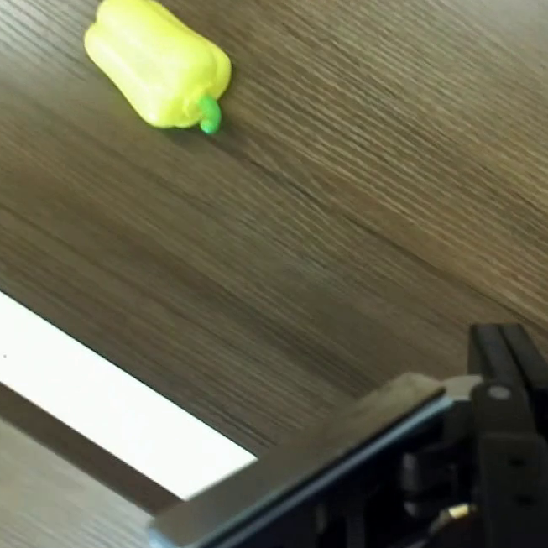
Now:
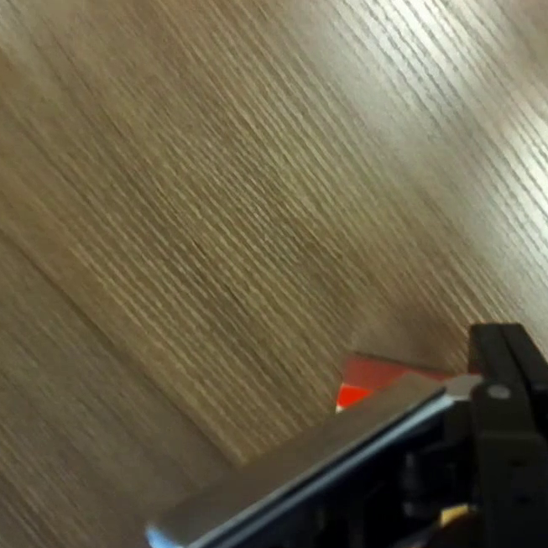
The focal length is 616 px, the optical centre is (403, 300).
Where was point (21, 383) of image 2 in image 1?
[376, 318]
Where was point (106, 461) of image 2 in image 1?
[457, 361]
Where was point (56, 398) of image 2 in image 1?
[405, 322]
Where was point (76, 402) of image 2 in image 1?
[421, 322]
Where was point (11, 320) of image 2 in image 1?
[354, 273]
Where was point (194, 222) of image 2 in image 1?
[474, 148]
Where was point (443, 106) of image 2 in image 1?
out of view
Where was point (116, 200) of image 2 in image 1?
[405, 150]
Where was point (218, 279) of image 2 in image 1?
[508, 190]
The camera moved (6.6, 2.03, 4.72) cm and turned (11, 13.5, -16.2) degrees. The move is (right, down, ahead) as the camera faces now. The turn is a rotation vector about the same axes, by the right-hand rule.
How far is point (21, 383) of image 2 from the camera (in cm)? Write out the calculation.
Same point in image 1: (376, 318)
Lens distortion: small
Without the rotation = (376, 318) rotated by (-11, -13.5, 16.2) degrees = (204, 410)
Parallax in x = 204 − 21 = 183 px
Pixels from centre = 204 − 403 = -199 px
Depth = (focal length × move right − pixels from centre × move ahead) / parallax = (616 × 6.6 − (-199) × 4.72) / 183 = (4065.6 − (-939.28)) / 183 = 5004.88 / 183 = 27.3 cm
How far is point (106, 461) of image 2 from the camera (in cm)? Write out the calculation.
Same point in image 1: (457, 361)
Lens distortion: small
Without the rotation = (457, 361) rotated by (-11, -13.5, 16.2) degrees = (274, 477)
Parallax in x = 274 − 106 = 168 px
Pixels from centre = 274 − 403 = -129 px
Depth = (focal length × move right − pixels from centre × move ahead) / parallax = (616 × 6.6 − (-129) × 4.72) / 168 = (4065.6 − (-608.88)) / 168 = 4674.48 / 168 = 27.8 cm
